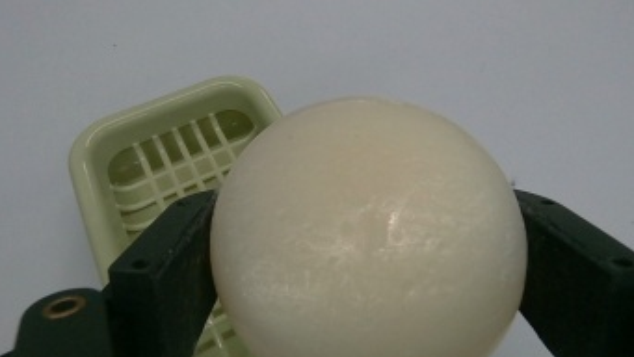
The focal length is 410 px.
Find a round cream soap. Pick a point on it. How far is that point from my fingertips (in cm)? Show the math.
Where the fingertips would meet: pixel (352, 218), depth ≈ 11.4 cm
Round cream soap: pixel (369, 235), depth ≈ 7.0 cm
Ahead = object depth − fingertip depth = 7.0 − 11.4 = -4.4 cm
Right of the fingertips ≈ -0.1 cm
Down from the fingertips ≈ 0.0 cm
Total distance = √(ahead² + right² + down²) = √((-4.4)² + (-0.1)² + 0.0²) = 4.4 cm
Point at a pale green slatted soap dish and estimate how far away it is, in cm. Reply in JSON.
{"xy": [155, 155], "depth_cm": 18.0}
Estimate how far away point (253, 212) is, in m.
0.08
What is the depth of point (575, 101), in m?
0.22
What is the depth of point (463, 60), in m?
0.24
